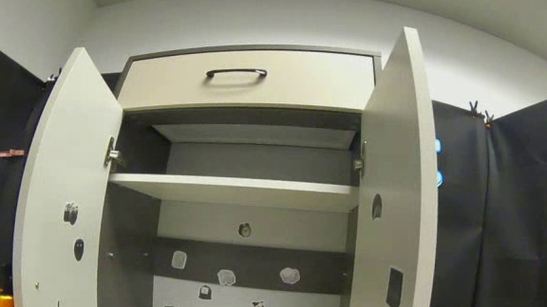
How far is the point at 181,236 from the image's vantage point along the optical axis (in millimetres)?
752

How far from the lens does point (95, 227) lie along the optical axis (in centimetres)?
48.3

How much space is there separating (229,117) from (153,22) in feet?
4.610

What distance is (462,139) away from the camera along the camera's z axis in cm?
110.1

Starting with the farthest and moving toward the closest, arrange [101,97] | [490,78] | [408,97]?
[490,78] > [101,97] > [408,97]

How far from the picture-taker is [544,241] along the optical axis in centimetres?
65.9

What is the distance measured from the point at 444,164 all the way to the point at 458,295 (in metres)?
0.557

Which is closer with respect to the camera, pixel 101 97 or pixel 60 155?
pixel 60 155

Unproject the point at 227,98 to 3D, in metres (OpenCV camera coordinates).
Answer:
(-0.084, -0.119, 0.552)

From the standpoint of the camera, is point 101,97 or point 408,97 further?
point 101,97

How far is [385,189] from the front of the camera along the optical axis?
0.332 metres

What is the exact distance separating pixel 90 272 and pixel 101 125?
31.0 centimetres

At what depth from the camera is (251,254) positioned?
2.393 ft

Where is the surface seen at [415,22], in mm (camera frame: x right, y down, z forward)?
(823, -971, 1570)

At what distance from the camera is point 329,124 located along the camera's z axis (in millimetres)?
598

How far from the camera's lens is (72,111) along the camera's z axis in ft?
1.406

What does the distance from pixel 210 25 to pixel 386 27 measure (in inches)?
37.49

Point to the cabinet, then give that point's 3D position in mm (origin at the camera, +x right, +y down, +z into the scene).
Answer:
(247,77), at (-50, -170, 574)
